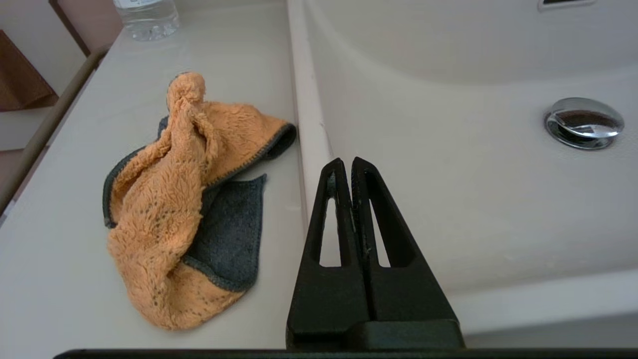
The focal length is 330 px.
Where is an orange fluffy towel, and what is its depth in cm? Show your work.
Pixel: (220, 136)
Edge pixels: (137, 309), (248, 105)
Span in pixels = sqrt((248 - 137)^2 + (309 - 105)^2) = 232 px
Physical span ≈ 15.3 cm
Depth = focal length * physical span / span in pixels = 330 * 15.3 / 232 = 21.8 cm
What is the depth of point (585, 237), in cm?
25.2
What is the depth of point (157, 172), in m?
0.190
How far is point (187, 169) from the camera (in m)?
0.187
